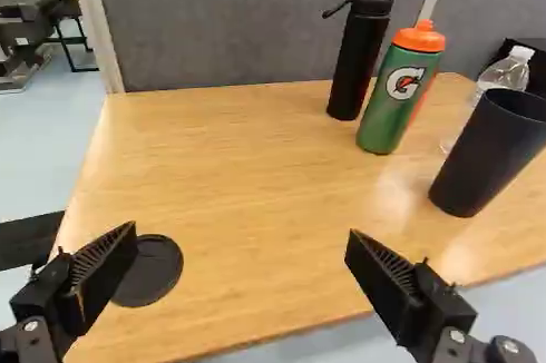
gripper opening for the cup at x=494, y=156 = 9 centimeters
